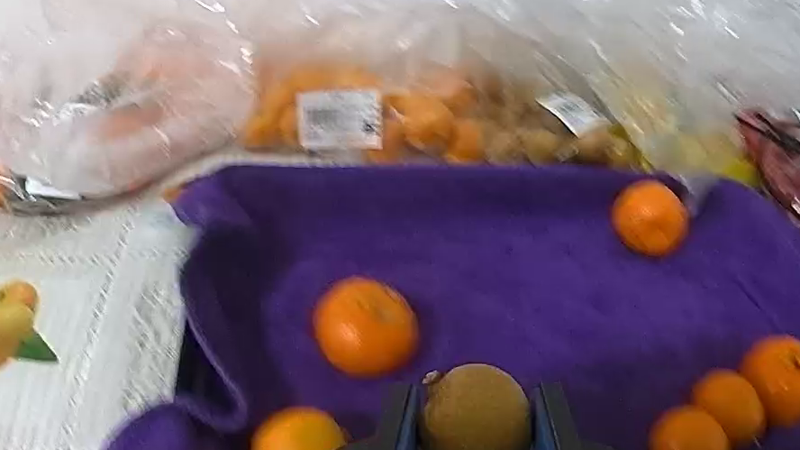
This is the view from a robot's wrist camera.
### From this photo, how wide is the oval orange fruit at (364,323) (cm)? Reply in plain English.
A gripper closing on the oval orange fruit at (364,323) needs an opening of about 4.1 centimeters.

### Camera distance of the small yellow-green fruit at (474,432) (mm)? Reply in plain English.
From the viewpoint of this photo, the small yellow-green fruit at (474,432) is 107 millimeters away.

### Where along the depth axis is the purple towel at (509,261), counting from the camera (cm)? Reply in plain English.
Looking through the camera, the purple towel at (509,261) is about 30.3 centimeters away.

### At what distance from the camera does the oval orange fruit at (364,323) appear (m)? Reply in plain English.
The oval orange fruit at (364,323) is at a depth of 0.218 meters.

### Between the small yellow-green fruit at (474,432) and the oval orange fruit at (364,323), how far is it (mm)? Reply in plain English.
Measured point to point, the oval orange fruit at (364,323) and the small yellow-green fruit at (474,432) are 121 millimeters apart.

